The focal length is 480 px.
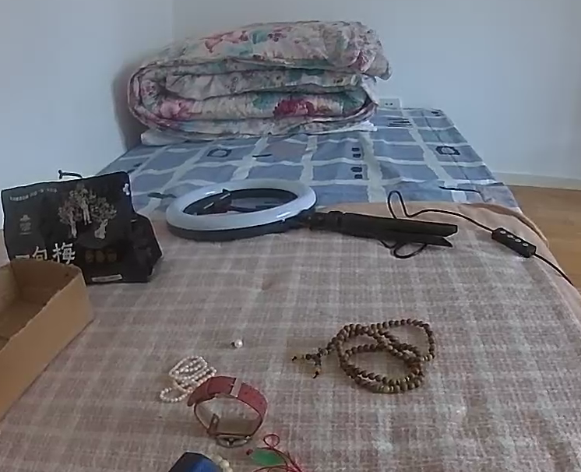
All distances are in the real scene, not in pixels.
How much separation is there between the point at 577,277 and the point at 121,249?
1.164 m

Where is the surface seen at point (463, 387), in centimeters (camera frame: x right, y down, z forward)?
(15.1, 13.4, 39.0)

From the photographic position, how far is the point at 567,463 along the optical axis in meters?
0.294

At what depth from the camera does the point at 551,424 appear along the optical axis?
33.3 centimetres

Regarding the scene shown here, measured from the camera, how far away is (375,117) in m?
1.584

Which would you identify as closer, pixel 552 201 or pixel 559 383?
pixel 559 383

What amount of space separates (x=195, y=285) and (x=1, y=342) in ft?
0.894

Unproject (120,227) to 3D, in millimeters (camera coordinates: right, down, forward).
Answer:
(-225, -18, 604)

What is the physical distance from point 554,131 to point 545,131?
0.041 meters

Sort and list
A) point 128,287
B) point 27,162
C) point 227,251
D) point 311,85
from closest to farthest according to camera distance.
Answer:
point 128,287, point 227,251, point 27,162, point 311,85

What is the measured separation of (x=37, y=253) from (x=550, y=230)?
4.849ft

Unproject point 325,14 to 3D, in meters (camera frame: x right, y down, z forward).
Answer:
(0.087, -0.834, 1.670)

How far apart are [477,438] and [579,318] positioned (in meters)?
0.241

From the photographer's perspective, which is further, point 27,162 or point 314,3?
point 314,3

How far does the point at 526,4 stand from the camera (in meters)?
1.527

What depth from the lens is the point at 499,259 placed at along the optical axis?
599 millimetres

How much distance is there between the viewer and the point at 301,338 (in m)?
0.480

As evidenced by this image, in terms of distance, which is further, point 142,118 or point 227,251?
point 142,118

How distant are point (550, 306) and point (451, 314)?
120 mm

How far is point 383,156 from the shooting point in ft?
3.655

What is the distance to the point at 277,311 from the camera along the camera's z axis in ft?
1.748

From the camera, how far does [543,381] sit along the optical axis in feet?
1.248

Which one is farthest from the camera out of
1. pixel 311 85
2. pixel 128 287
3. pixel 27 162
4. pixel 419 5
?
pixel 419 5
